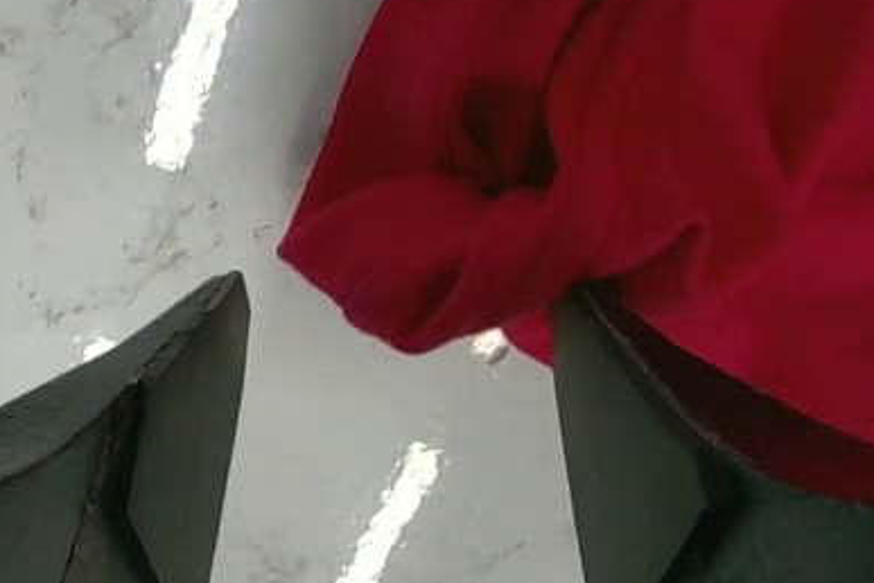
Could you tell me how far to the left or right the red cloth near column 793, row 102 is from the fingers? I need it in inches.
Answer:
right 2.6 in
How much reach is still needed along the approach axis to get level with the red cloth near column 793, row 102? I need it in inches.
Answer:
0.9 in
